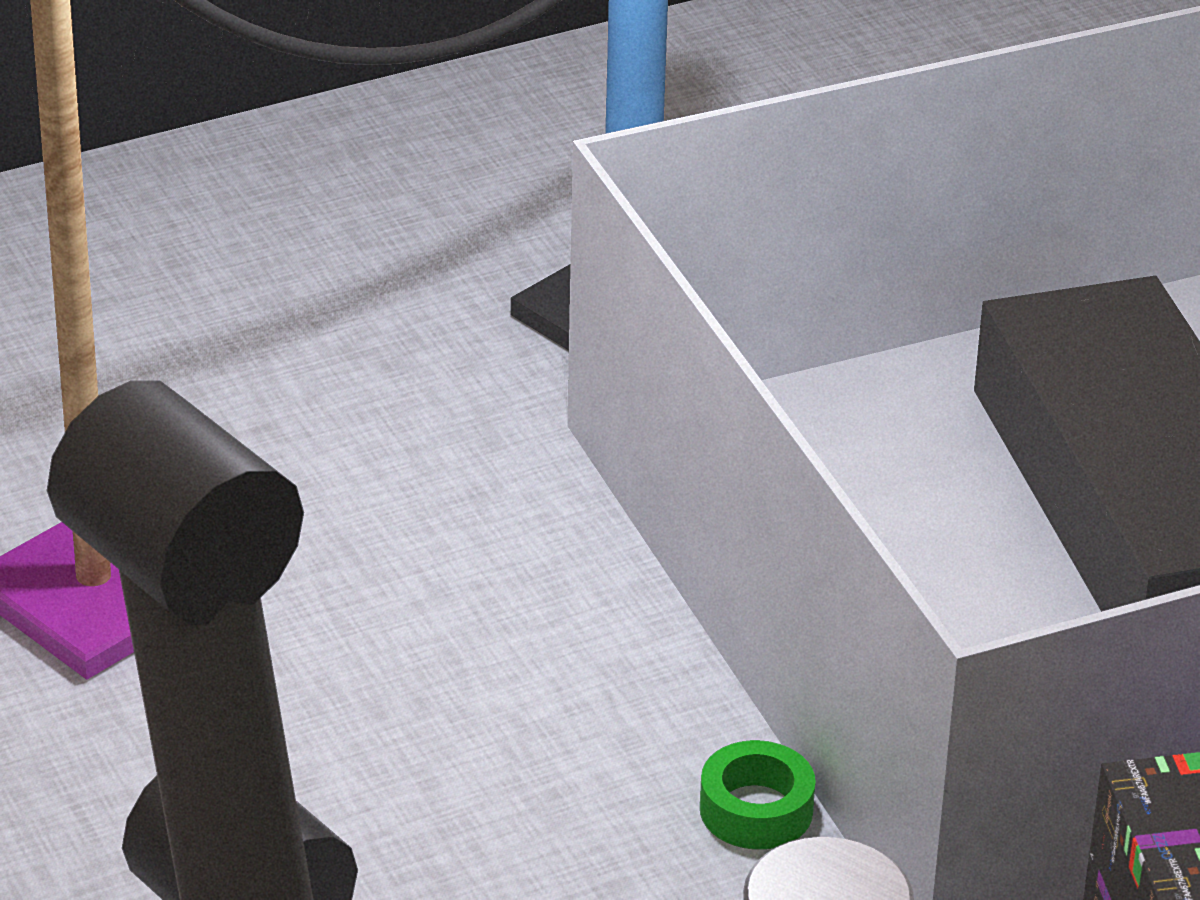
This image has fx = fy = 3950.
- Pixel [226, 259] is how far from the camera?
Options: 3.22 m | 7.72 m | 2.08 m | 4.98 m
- 2.08 m
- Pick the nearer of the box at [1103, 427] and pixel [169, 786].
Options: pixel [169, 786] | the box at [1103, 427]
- pixel [169, 786]
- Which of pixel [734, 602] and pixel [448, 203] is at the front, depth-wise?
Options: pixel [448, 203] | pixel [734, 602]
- pixel [734, 602]
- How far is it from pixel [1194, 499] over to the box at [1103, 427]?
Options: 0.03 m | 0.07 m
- 0.07 m
